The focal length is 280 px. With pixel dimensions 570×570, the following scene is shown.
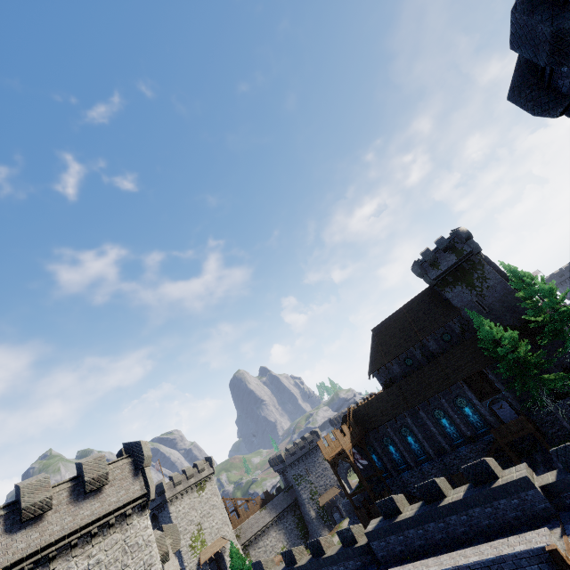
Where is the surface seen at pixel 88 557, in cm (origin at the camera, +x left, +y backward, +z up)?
(1144, -1661, -1591)

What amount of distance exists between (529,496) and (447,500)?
3771 mm

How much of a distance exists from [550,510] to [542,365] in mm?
17812

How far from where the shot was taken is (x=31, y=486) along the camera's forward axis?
16391mm

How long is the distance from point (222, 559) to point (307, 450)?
2518 cm

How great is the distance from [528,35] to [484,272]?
33.3 meters

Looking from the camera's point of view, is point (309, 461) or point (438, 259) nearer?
point (438, 259)

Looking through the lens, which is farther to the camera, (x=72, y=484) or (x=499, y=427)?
(x=499, y=427)

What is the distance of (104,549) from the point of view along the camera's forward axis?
679 inches

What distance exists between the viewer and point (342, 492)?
6269 centimetres

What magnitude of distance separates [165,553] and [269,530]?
1762 inches

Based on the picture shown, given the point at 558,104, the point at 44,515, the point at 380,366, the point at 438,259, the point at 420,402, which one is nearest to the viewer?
the point at 558,104

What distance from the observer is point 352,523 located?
3834 cm

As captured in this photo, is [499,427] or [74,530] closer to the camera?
[74,530]

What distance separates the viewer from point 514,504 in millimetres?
13328

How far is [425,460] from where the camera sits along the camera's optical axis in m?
34.9

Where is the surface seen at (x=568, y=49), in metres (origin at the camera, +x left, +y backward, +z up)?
(-6.87, -6.91, 5.71)

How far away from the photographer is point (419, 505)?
1650 cm

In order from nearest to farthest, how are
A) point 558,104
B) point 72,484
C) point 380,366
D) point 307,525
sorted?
1. point 558,104
2. point 72,484
3. point 380,366
4. point 307,525

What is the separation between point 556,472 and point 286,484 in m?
66.7

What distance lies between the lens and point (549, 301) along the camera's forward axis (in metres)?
28.5

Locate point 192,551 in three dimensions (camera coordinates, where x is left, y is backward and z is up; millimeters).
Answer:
(14817, -45812, -42878)

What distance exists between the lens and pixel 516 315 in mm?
32750
